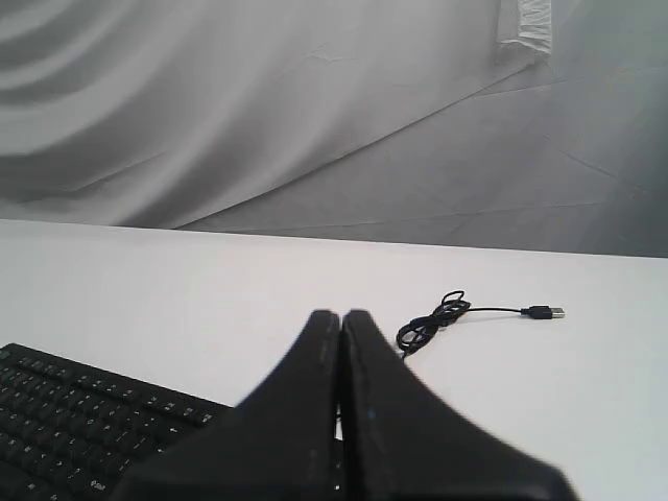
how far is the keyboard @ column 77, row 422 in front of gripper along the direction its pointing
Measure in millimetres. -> Still 230 millimetres.
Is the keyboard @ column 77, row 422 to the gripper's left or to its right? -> left
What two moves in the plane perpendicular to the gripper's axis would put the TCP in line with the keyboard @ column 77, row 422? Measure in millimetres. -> Shift 199 millimetres left and 209 millimetres down.
